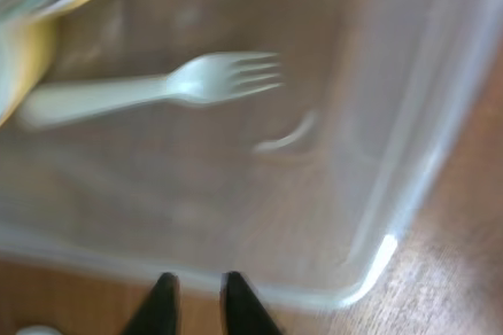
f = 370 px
The estimated depth of the white fork seen at (222,77) from the camera is 210 mm.
For alignment with the white fork seen at (222,77), the direction of travel is right.
In the left-right direction, the container seen at (268,186) is displaced from the claw by 41 mm to the right.
In this image, the depth of the container seen at (268,186) is roughly 238 mm.
